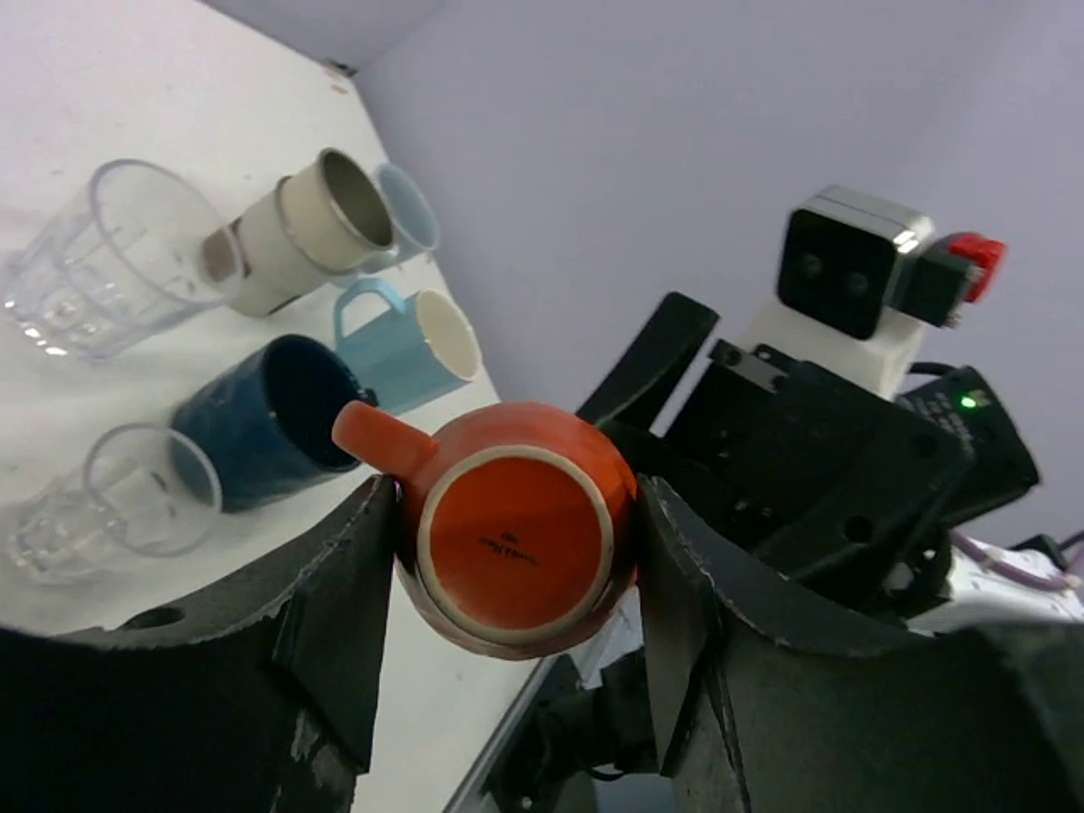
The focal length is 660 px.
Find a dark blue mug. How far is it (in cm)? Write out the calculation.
Position in the image: (261, 419)
Edge pixels: (243, 363), (317, 482)
Size in pixels = √((317 - 243)² + (482 - 363)²) = 140 px
Physical size ≈ 7.8 cm
Distance from the camera = focal length · physical size / size in pixels = 660 · 7.8 / 140 = 36.8 cm
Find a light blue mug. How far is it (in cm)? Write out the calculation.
Position in the image: (415, 354)
Edge pixels: (358, 280), (446, 391)
Size in pixels = √((446 - 358)² + (391 - 280)²) = 142 px
Physical size ≈ 10.5 cm
Distance from the camera = focal length · physical size / size in pixels = 660 · 10.5 / 142 = 48.8 cm
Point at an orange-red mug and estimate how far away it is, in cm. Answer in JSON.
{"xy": [517, 492], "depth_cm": 13.1}
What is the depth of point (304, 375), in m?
0.421
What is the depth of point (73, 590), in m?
0.310
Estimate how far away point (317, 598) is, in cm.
9.5
